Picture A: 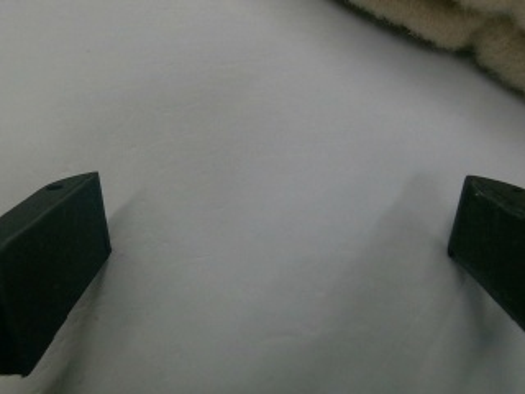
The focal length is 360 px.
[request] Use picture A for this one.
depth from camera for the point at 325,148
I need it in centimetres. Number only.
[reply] 11.2
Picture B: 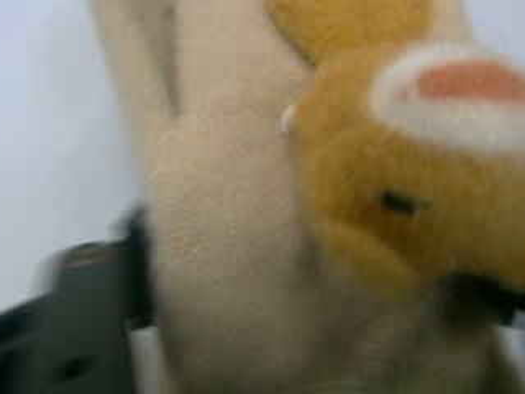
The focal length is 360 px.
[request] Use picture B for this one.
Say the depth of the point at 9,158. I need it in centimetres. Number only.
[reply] 11.8
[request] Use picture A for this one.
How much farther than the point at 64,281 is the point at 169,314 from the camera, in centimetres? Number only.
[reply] 2.1
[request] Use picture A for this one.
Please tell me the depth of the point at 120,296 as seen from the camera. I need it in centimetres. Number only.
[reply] 9.2
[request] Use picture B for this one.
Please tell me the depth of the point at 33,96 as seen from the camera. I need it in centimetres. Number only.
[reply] 12.2
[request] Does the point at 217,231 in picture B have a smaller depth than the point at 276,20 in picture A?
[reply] Yes
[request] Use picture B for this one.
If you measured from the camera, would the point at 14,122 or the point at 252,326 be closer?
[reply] point at 252,326
